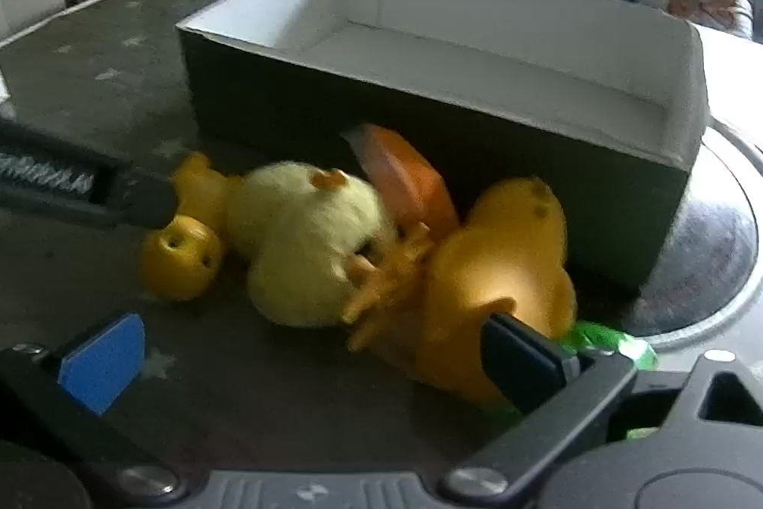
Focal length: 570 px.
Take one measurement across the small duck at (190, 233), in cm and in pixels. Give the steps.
Real span ~ 5.7 cm
Opposite edges: (163, 297), (217, 172)
Span in pixels = sqrt((217 - 163)**2 + (297 - 172)**2) = 136 px
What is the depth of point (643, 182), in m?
0.196
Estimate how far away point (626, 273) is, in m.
0.219
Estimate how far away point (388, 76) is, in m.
0.374
